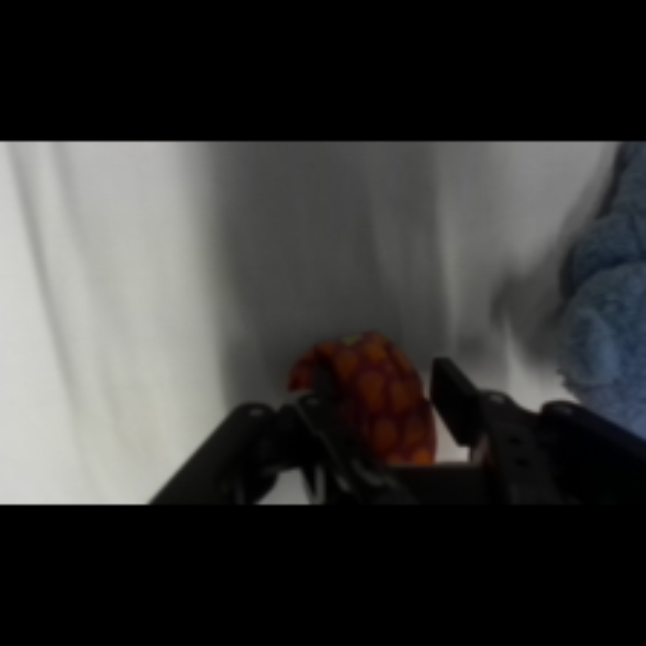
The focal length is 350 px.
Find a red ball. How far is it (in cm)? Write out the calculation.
Position in the image: (367, 390)
Endpoints: (316, 345), (434, 438)
Apparent size = √((434 − 316)² + (438 − 345)²) = 150 px
Real size ≈ 6.0 cm
Distance from the camera = focal length × real size ÷ apparent size = 350 × 6.0 ÷ 150 = 14.0 cm
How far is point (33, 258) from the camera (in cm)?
16.4
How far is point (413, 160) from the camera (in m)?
0.167
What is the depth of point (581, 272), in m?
0.159
